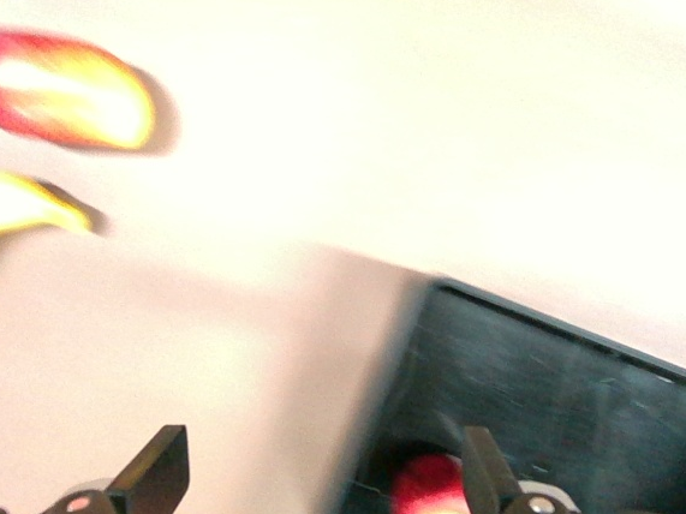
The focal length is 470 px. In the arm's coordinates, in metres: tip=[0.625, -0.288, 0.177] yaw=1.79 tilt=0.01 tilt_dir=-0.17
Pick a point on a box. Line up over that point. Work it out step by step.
Box: at (591, 392)
Where the gripper would land: (342, 336)
Error right in the picture ≈ 0.185 m
Error up in the picture ≈ -0.044 m
Picture right, in the arm's axes = (cos(yaw), sin(yaw)) = (cos(1.79), sin(1.79)) = (-0.217, 0.976)
Picture up, in the arm's axes = (-sin(yaw), cos(yaw)) = (-0.976, -0.217)
Move = error right * picture right + error up * picture up = 0.185 * (-0.217, 0.976) + (-0.044) * (-0.976, -0.217) = (0.003, 0.190) m
Target = tip + move = (0.625, -0.288) + (0.003, 0.190) = (0.628, -0.098) m
Distance to move = sqrt(0.003^2 + 0.190^2) = 0.190 m
Lined up already (within 0.02 m)? 0.190 >= 0.02, so no
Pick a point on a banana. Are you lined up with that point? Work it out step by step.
Banana: at (9, 209)
Where the gripper would land: (342, 336)
Error right in the picture ≈ -0.225 m
Error up in the picture ≈ 0.096 m
Picture right, in the arm's axes = (cos(yaw), sin(yaw)) = (cos(1.79), sin(1.79)) = (-0.217, 0.976)
Picture up, in the arm's axes = (-sin(yaw), cos(yaw)) = (-0.976, -0.217)
Move = error right * picture right + error up * picture up = -0.225 * (-0.217, 0.976) + 0.096 * (-0.976, -0.217) = (-0.045, -0.240) m
Target = tip + move = (0.625, -0.288) + (-0.045, -0.240) = (0.580, -0.528) m
Distance to move = sqrt((-0.045)^2 + (-0.240)^2) = 0.244 m
Lined up (within 0.02 m)? 0.244 >= 0.02, so no
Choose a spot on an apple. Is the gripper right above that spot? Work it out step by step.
Apple: at (429, 508)
Where the gripper would land: (342, 336)
Error right in the picture ≈ 0.055 m
Error up in the picture ≈ -0.097 m
Picture right, in the arm's axes = (cos(yaw), sin(yaw)) = (cos(1.79), sin(1.79)) = (-0.217, 0.976)
Picture up, in the arm's axes = (-sin(yaw), cos(yaw)) = (-0.976, -0.217)
Move = error right * picture right + error up * picture up = 0.055 * (-0.217, 0.976) + (-0.097) * (-0.976, -0.217) = (0.083, 0.075) m
Target = tip + move = (0.625, -0.288) + (0.083, 0.075) = (0.708, -0.213) m
Distance to move = sqrt(0.083^2 + 0.075^2) = 0.112 m
Lined up (within 0.02 m)? 0.112 >= 0.02, so no
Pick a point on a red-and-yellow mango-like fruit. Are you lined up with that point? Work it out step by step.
Red-and-yellow mango-like fruit: at (60, 88)
Where the gripper would land: (342, 336)
Error right in the picture ≈ -0.163 m
Error up in the picture ≈ 0.165 m
Picture right, in the arm's axes = (cos(yaw), sin(yaw)) = (cos(1.79), sin(1.79)) = (-0.217, 0.976)
Picture up, in the arm's axes = (-sin(yaw), cos(yaw)) = (-0.976, -0.217)
Move = error right * picture right + error up * picture up = -0.163 * (-0.217, 0.976) + 0.165 * (-0.976, -0.217) = (-0.126, -0.195) m
Target = tip + move = (0.625, -0.288) + (-0.126, -0.195) = (0.499, -0.483) m
Distance to move = sqrt((-0.126)^2 + (-0.195)^2) = 0.232 m
Lined up (within 0.02 m)? 0.232 >= 0.02, so no
